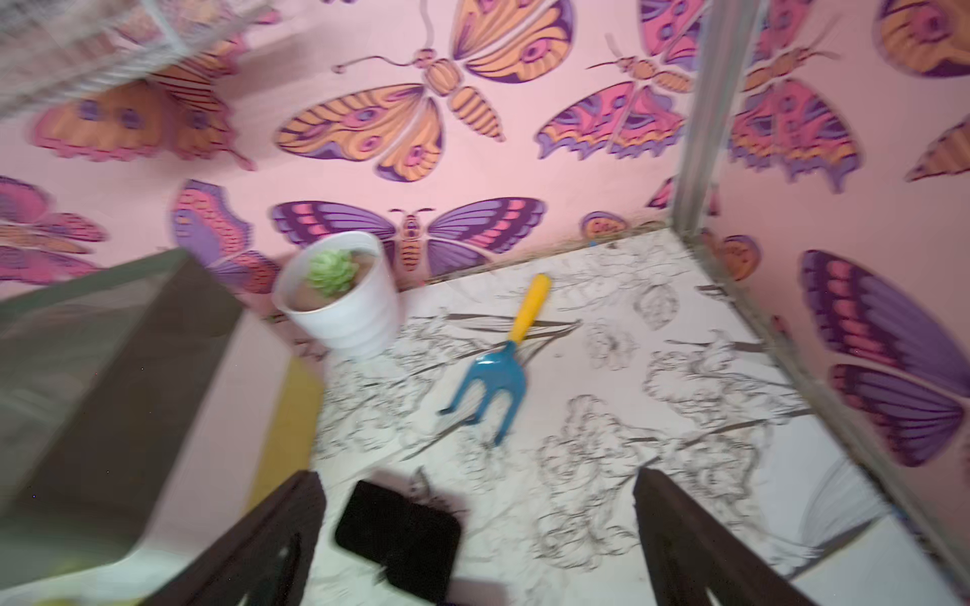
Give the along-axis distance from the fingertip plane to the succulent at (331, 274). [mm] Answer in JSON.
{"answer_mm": 293}
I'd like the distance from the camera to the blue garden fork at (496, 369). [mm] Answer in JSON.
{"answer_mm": 383}
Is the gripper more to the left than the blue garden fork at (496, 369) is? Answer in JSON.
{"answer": true}
